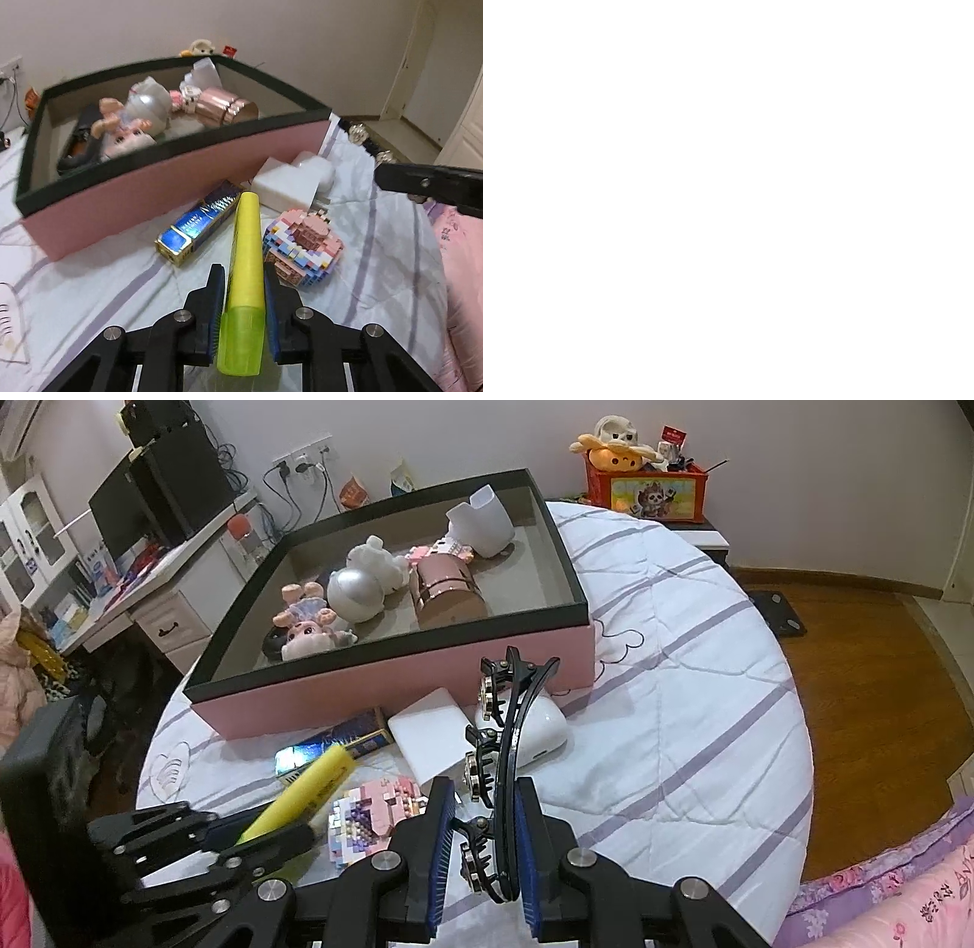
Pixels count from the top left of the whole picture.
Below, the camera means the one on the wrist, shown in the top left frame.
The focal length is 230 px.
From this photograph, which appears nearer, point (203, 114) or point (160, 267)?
point (160, 267)

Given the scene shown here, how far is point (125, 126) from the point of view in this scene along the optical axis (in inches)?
6.73

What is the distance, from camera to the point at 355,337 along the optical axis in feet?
0.209

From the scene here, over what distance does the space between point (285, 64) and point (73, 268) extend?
1664mm

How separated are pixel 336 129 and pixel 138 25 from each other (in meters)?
1.059

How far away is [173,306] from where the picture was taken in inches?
4.73

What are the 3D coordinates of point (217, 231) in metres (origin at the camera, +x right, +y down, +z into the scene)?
(-0.017, 0.025, 0.166)

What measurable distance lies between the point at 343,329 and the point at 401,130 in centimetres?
361.2

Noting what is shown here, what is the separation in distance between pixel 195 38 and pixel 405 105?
3.417m

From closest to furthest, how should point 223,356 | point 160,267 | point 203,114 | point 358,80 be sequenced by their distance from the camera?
1. point 223,356
2. point 160,267
3. point 203,114
4. point 358,80

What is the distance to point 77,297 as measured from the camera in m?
0.108

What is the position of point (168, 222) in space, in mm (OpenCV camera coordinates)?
(-54, 19, 164)

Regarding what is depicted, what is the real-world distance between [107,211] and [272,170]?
0.132m

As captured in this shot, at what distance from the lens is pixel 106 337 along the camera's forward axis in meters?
0.057

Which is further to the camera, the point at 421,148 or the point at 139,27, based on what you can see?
the point at 421,148

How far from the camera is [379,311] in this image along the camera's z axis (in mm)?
129

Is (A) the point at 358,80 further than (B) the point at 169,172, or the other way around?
(A) the point at 358,80

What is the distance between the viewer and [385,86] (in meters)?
2.213

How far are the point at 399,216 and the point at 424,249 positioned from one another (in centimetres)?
4.5

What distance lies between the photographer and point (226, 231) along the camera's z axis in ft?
0.545

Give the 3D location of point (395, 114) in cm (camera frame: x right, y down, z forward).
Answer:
(233.7, -127.3, 282.3)

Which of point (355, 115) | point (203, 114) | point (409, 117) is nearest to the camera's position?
point (203, 114)

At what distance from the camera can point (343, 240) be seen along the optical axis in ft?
0.564
